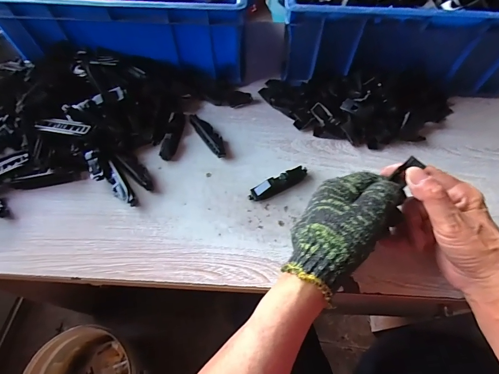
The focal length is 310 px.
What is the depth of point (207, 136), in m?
0.416
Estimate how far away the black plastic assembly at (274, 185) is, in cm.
38.9
